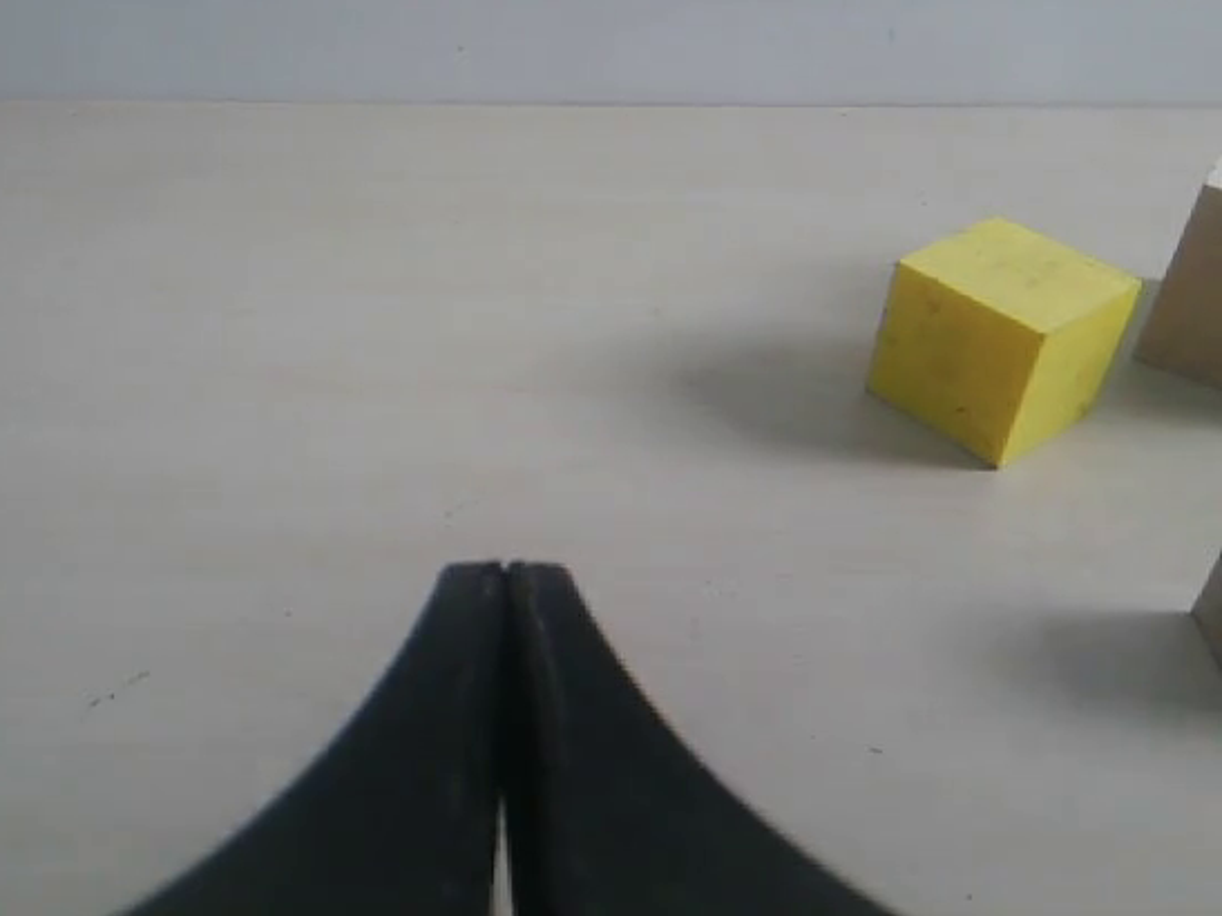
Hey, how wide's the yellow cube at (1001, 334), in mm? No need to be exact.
87
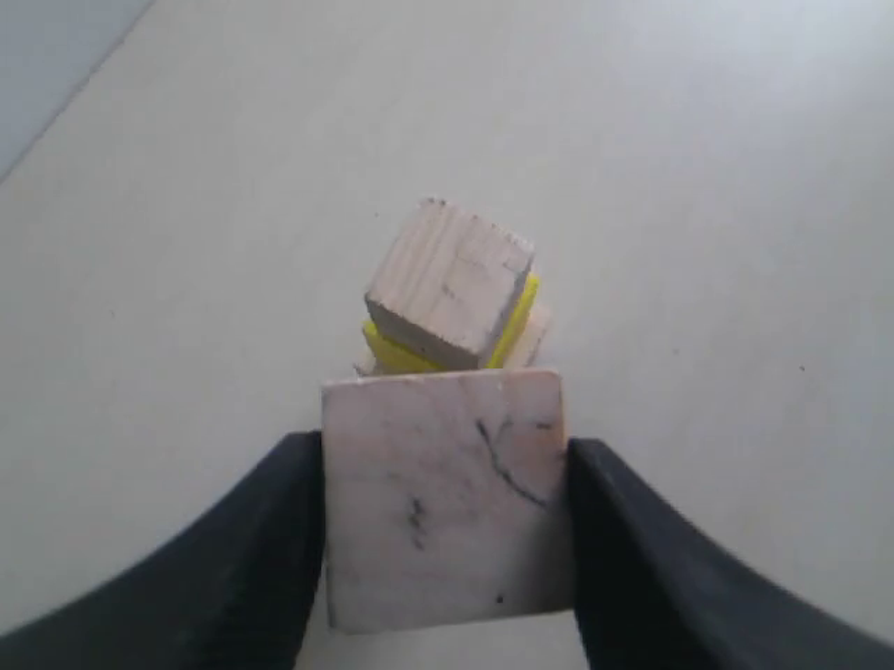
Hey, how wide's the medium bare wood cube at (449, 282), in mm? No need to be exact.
52
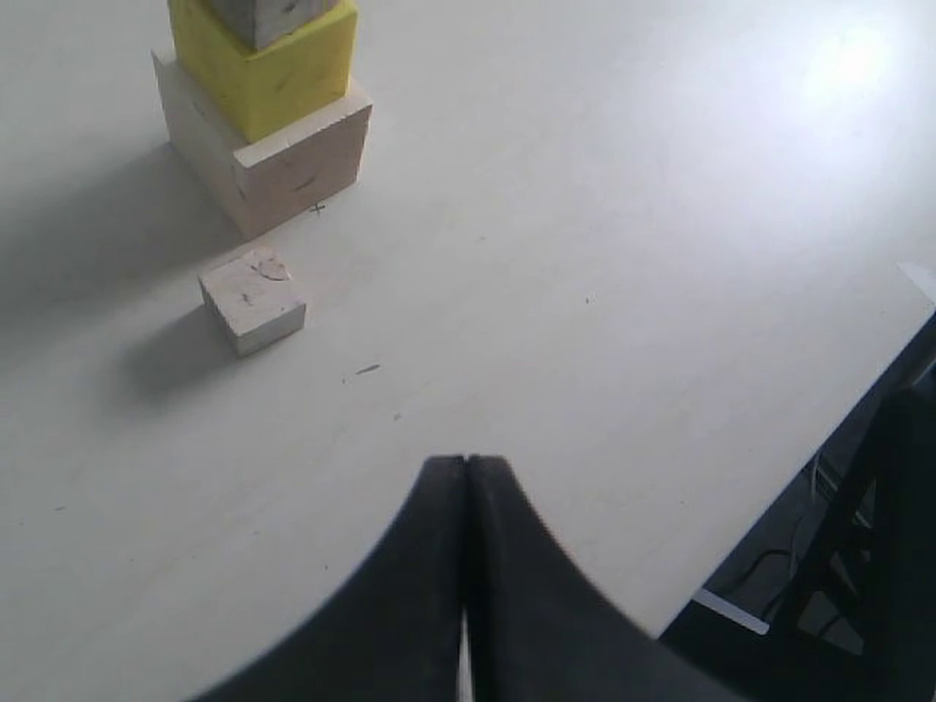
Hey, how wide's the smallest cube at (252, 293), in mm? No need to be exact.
41
